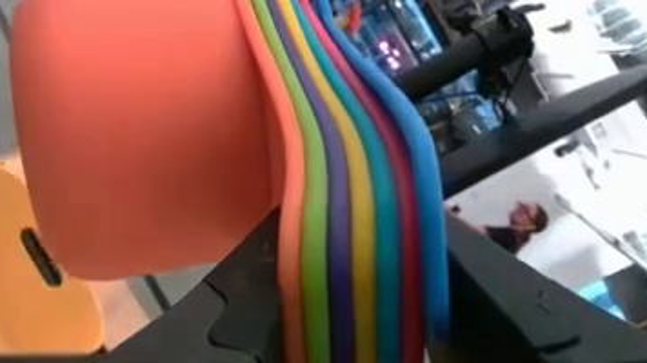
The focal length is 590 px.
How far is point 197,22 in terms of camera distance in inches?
4.40

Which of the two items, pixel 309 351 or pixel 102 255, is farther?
pixel 102 255

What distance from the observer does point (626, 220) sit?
4.349 metres

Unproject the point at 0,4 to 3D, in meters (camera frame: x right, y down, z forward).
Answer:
(-1.225, -0.671, 2.141)

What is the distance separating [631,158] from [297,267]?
15.216 ft

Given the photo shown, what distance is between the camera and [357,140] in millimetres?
92

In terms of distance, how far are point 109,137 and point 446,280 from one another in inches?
2.59

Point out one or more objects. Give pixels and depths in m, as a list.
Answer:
- measuring cups (249,142): 0.112 m

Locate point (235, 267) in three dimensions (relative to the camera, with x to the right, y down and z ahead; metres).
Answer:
(-0.012, 0.011, 0.078)

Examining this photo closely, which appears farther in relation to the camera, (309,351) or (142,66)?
(142,66)

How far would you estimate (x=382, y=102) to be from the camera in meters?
0.098

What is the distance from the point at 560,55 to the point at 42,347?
447.7 cm

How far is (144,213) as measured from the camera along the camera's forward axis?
115mm

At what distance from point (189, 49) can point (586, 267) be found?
4861 mm

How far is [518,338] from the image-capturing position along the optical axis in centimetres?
6.7

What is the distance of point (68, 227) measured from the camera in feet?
0.373

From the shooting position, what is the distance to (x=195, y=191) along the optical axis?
0.376 feet
